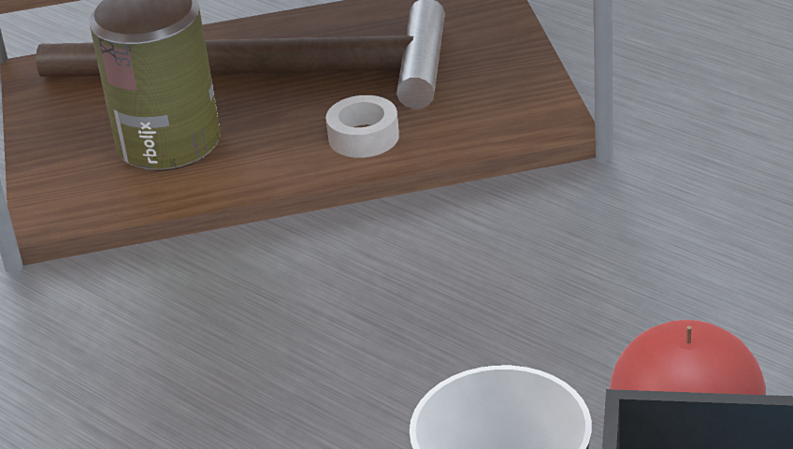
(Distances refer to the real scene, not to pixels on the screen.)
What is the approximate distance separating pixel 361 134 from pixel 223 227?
114mm

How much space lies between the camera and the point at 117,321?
3.627 feet

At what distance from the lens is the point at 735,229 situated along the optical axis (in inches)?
44.47

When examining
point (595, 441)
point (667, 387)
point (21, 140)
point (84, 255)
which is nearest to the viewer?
point (667, 387)

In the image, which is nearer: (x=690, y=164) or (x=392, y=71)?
(x=690, y=164)

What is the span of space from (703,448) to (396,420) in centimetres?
22.1

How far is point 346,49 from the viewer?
127.6 centimetres

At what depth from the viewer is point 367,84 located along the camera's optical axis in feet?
4.191

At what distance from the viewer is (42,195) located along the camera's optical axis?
3.928 ft

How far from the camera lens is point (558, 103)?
123.7 centimetres

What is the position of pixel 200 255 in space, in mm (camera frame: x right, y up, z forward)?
(-129, -21, 1153)

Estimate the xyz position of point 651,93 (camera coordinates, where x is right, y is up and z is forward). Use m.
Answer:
(0.184, 0.095, 1.265)

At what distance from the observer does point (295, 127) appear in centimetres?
124.0

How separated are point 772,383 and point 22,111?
23.21 inches

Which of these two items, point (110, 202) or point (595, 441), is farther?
point (110, 202)

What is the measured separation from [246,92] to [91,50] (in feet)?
0.403

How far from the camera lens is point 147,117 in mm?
1178

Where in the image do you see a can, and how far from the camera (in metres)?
[156, 81], 1.162 metres
